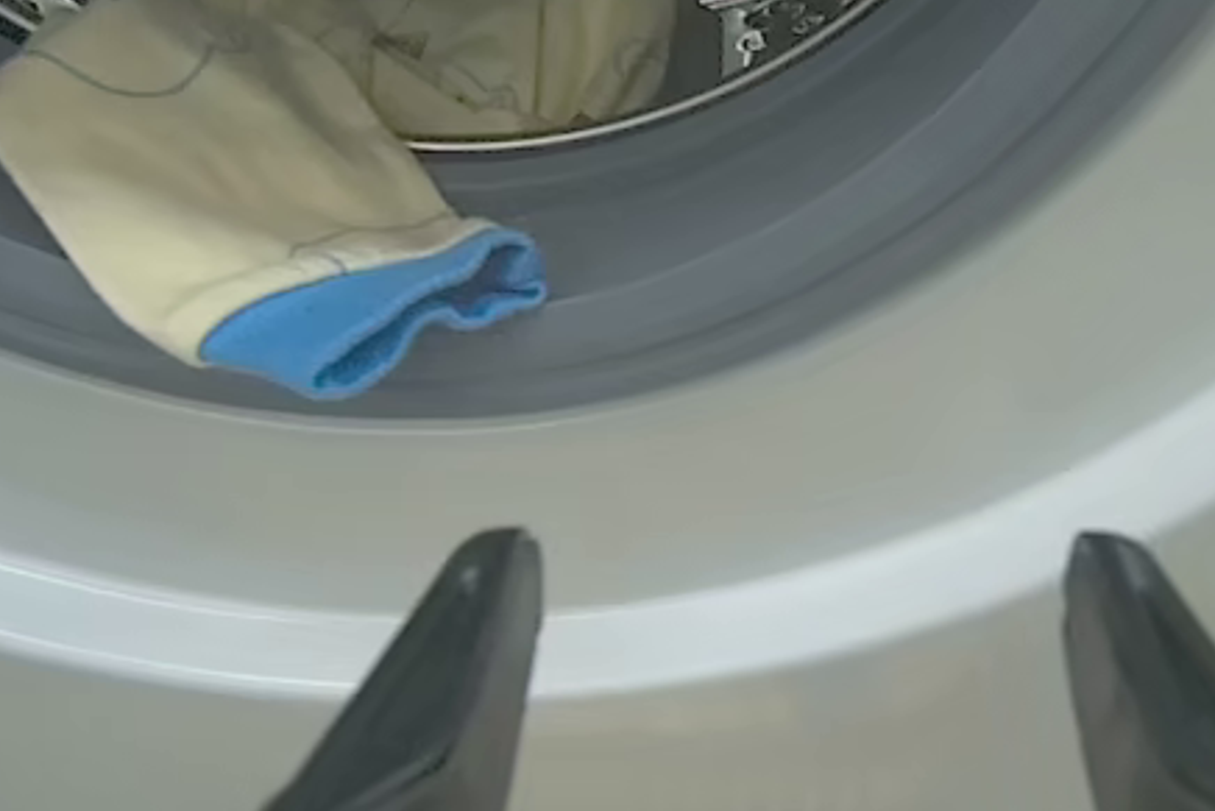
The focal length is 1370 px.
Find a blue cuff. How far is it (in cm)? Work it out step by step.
Pixel: (324, 338)
Opposite edges: (234, 368), (541, 275)
Apparent span = √((541 - 234)² + (368 - 275)²) = 321 px
Real span ≈ 5.8 cm
Distance = focal length · real span / apparent span = 1370 · 5.8 / 321 = 24.8 cm
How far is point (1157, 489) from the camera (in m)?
0.287
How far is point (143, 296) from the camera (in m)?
0.254
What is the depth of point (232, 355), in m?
0.248
